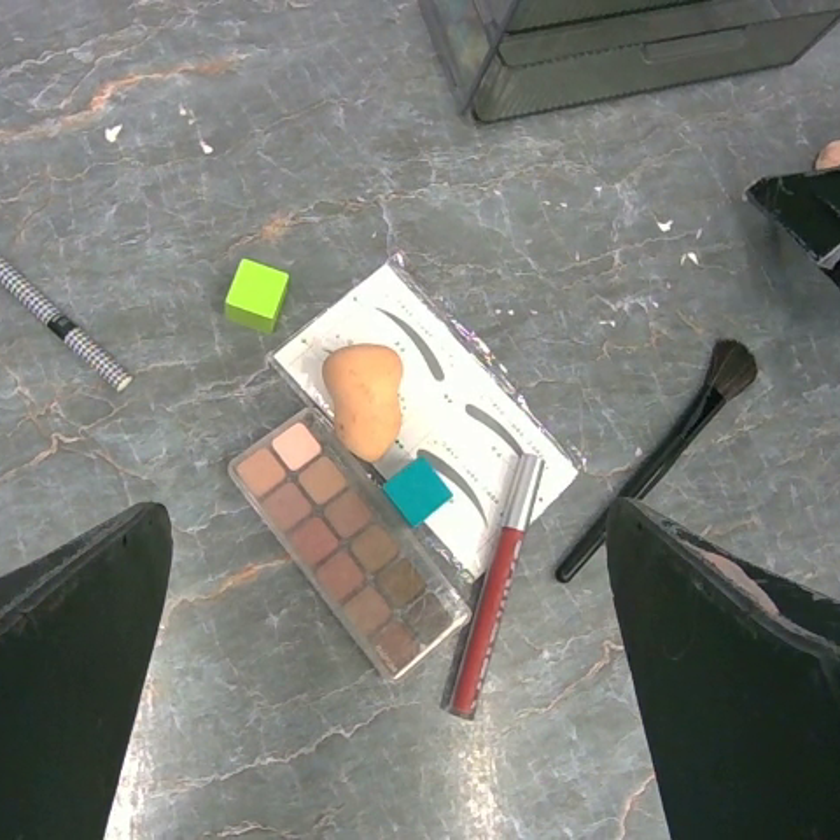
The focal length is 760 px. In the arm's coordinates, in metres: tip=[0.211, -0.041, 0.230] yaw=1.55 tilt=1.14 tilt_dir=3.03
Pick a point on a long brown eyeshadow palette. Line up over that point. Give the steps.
Long brown eyeshadow palette: pixel (364, 560)
Spot straight below the gripper: (301, 574)
Gap right in the image ≈ 0.031 m
Gap up in the image ≈ 0.007 m
Image right, in the arm's axes = (cos(yaw), sin(yaw)) = (cos(1.55), sin(1.55)) = (0.021, 1.000)
Image up, in the arm's axes = (-sin(yaw), cos(yaw)) = (-1.000, 0.021)
Move = gap right × image right + gap up × image up = 0.031 × (0.021, 1.000) + 0.007 × (-1.000, 0.021) = (-0.006, 0.031) m
New position = tip + move = (0.211, -0.041) + (-0.006, 0.031) = (0.205, -0.010) m
Distance to move = √((-0.006)² + 0.031²) = 0.032 m
Lined up already (within 0.02 m)? 0.032 ≥ 0.02, so no
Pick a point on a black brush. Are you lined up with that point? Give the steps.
Black brush: pixel (730, 375)
Spot straight below the gripper: (301, 574)
Gap right in the image ≈ 0.238 m
Gap up in the image ≈ 0.112 m
Image right, in the arm's axes = (cos(yaw), sin(yaw)) = (cos(1.55), sin(1.55)) = (0.021, 1.000)
Image up, in the arm's axes = (-sin(yaw), cos(yaw)) = (-1.000, 0.021)
Move = gap right × image right + gap up × image up = 0.238 × (0.021, 1.000) + 0.112 × (-1.000, 0.021) = (-0.107, 0.240) m
New position = tip + move = (0.211, -0.041) + (-0.107, 0.240) = (0.104, 0.199) m
Distance to move = √((-0.107)² + 0.240²) = 0.263 m
Lined up (within 0.02 m)? 0.263 ≥ 0.02, so no
